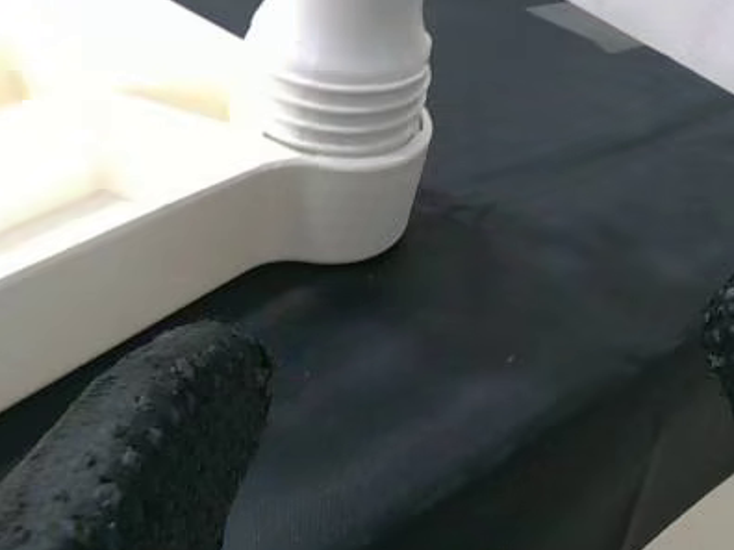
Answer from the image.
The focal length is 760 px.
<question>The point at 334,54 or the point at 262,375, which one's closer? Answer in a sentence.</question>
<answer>Comparing the point at 262,375 with the point at 334,54, the nearer to the camera is the point at 262,375.</answer>
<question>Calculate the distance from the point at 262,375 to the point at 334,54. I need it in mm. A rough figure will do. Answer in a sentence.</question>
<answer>distance from the point at 262,375 to the point at 334,54 is roughly 112 mm</answer>
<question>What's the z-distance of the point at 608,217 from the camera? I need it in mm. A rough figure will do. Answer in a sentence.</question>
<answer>From the look of it, the point at 608,217 is 263 mm from the camera.</answer>
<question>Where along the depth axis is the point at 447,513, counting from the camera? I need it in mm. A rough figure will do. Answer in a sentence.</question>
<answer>In camera coordinates, the point at 447,513 has a depth of 170 mm.</answer>
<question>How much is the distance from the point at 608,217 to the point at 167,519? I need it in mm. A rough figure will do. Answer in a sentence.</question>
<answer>The estimated distance from the point at 167,519 to the point at 608,217 is 222 mm.</answer>
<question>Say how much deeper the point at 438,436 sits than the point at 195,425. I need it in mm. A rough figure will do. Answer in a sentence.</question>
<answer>In this image, the point at 438,436 is behind the point at 195,425 by roughly 103 mm.</answer>
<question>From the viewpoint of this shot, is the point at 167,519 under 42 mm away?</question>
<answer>Nope</answer>
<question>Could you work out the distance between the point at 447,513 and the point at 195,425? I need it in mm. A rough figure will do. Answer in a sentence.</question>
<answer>The estimated distance from the point at 195,425 to the point at 447,513 is 108 mm.</answer>
